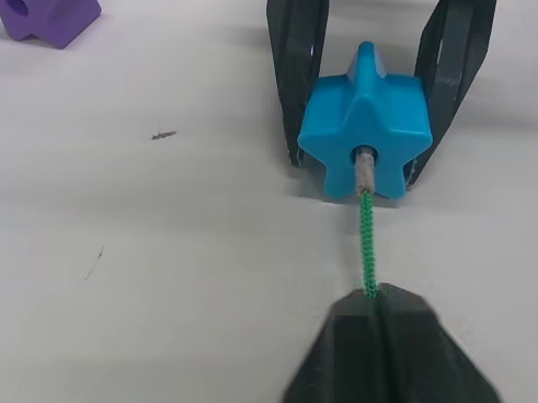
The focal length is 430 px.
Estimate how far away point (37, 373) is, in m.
0.090
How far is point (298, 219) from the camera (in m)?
0.118
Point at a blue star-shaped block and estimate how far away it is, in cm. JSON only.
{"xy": [367, 106], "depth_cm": 10.1}
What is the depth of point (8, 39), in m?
0.161
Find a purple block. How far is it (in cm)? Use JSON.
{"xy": [53, 21], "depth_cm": 15.0}
